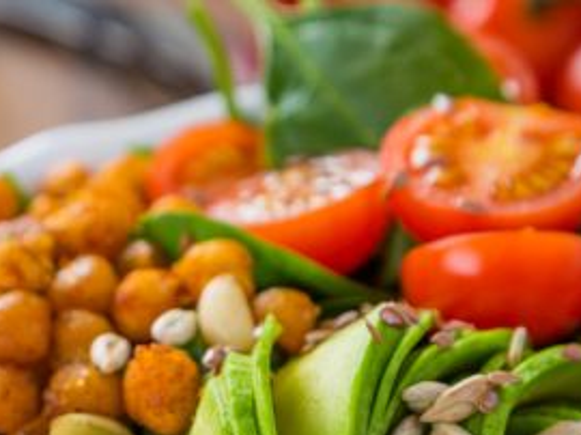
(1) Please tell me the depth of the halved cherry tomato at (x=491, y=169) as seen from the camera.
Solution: Approximately 36.3 centimetres
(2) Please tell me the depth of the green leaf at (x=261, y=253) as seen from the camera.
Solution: Approximately 35.6 centimetres
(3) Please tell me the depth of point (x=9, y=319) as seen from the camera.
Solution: Approximately 35.1 centimetres
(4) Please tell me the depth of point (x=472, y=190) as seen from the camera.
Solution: Approximately 36.0 centimetres
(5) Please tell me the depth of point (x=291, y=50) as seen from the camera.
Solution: Approximately 39.0 centimetres
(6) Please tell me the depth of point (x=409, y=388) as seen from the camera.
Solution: Approximately 33.2 centimetres
